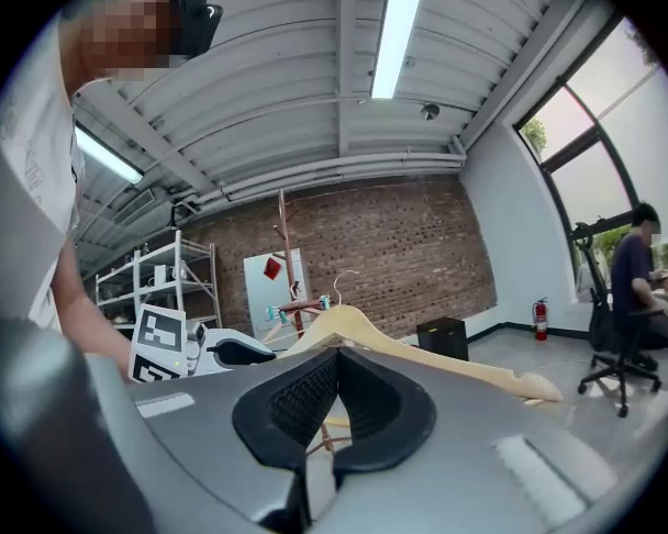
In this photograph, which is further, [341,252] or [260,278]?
[341,252]

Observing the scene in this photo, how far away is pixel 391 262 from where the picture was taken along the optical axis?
1987 mm

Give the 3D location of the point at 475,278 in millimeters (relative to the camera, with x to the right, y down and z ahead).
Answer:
(2002, 168, 1919)

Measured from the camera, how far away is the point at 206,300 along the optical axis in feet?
6.38

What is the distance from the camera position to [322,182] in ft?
6.93

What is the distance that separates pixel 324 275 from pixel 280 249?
639mm

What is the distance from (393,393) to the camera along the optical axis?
0.06m

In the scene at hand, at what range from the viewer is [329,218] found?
2.08 m

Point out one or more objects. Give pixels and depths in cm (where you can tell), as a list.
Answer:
- stand [289, 270]: 84.6 cm
- hanger [424, 358]

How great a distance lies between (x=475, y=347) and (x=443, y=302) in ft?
2.40

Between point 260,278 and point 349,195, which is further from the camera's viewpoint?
point 349,195

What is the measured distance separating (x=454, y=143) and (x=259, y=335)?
11.354ft

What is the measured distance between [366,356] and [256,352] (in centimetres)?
22.0

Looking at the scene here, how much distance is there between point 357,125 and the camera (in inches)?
62.49

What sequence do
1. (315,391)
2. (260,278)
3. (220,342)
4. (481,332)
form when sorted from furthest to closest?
1. (481,332)
2. (260,278)
3. (220,342)
4. (315,391)

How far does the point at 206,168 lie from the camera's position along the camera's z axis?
5.457 feet

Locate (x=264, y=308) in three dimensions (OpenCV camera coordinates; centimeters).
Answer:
(-59.8, 35.3, 134.3)

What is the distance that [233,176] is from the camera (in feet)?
6.44
